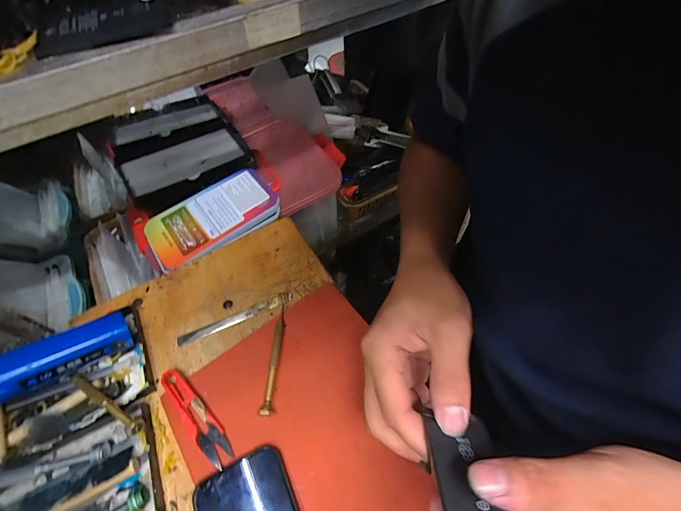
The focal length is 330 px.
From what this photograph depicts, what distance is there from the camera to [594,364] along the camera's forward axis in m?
0.253

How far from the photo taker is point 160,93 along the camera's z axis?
0.265 metres

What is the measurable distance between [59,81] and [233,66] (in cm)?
12.3

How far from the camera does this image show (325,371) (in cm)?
31.7

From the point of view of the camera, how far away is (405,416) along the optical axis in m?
0.200

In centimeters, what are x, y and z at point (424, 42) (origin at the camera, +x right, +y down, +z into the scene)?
(16.1, -40.8, 62.6)

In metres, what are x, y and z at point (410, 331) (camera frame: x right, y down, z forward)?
(0.048, 0.052, 0.224)

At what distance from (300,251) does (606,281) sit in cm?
29.5

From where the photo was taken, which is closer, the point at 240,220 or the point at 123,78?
the point at 123,78

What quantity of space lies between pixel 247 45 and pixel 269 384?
11.73 inches

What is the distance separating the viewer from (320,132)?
60.6cm

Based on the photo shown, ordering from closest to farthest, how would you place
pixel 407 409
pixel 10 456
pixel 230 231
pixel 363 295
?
1. pixel 407 409
2. pixel 10 456
3. pixel 230 231
4. pixel 363 295

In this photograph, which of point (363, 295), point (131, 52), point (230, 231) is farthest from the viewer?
point (363, 295)

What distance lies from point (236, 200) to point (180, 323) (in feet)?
0.617

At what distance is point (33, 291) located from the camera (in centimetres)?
48.9

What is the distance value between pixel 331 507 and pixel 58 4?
1.409ft

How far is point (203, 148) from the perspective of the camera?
0.514 m

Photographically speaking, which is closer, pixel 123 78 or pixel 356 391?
pixel 123 78

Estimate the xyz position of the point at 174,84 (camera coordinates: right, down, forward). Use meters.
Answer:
(-0.135, -0.139, 0.264)

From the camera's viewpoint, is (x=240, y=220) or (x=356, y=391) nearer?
(x=356, y=391)

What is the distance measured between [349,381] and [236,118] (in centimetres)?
50.1

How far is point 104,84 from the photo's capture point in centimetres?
23.7

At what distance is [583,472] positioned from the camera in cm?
16.2
